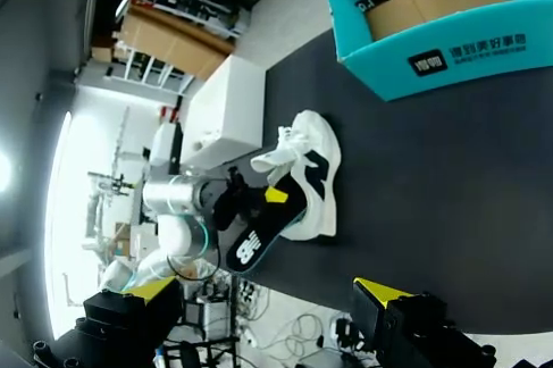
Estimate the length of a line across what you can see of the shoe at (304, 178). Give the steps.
Real span ≈ 25.3 cm
Edge pixels: (283, 127), (329, 235)
Apparent span = √((329 - 283)² + (235 - 127)²) = 117 px
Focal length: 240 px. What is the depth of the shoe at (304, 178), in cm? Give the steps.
Distance from the camera = focal length · real span / apparent span = 240 · 25.3 / 117 = 51.9 cm
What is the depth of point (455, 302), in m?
0.259
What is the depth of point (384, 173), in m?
0.401
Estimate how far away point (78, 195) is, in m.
3.740
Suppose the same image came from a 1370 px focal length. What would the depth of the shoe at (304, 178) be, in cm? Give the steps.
Distance from the camera = focal length · real span / apparent span = 1370 · 25.3 / 117 = 296.2 cm
